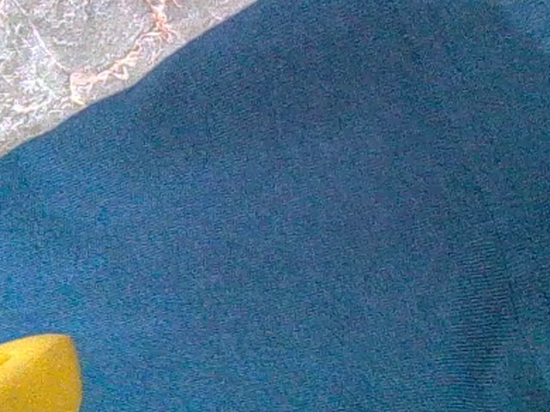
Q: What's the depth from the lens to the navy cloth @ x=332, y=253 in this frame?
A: 0.129 m
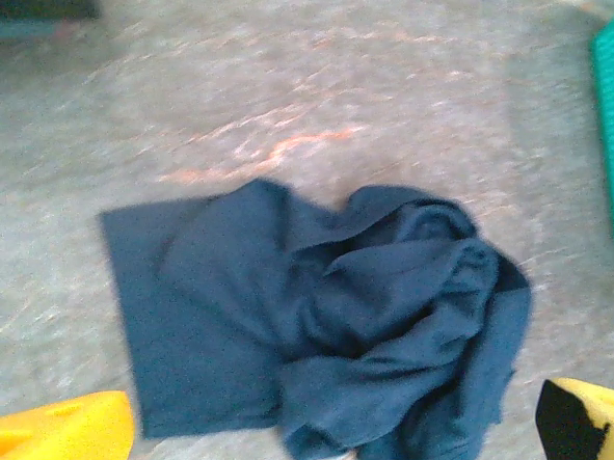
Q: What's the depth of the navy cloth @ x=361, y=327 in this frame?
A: 0.282 m
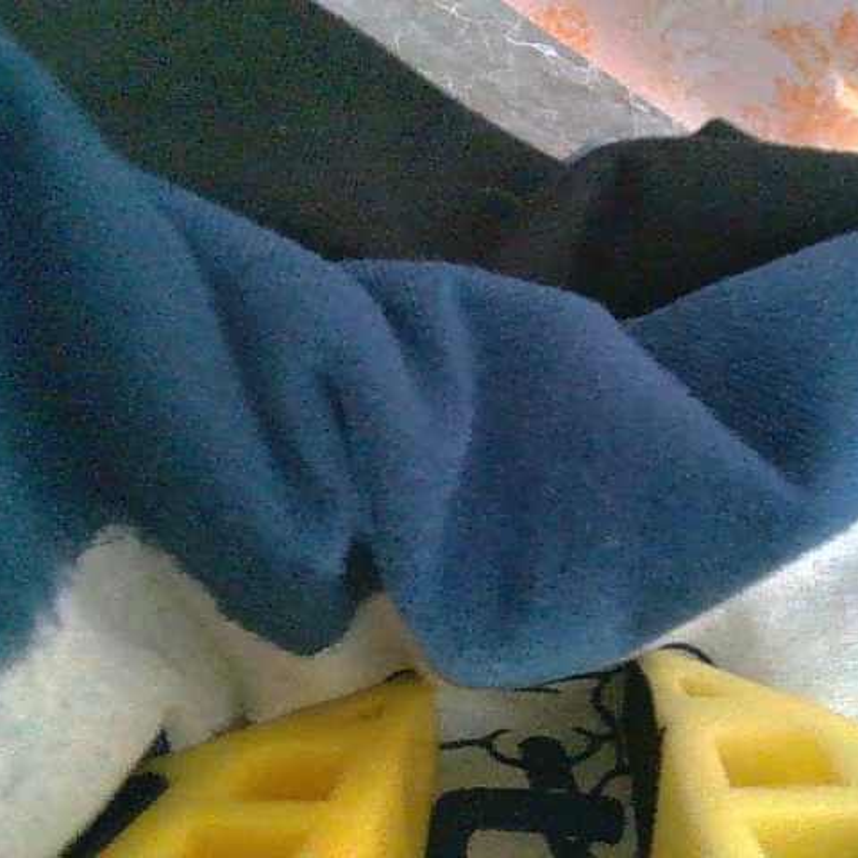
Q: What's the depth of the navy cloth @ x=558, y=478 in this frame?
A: 0.074 m
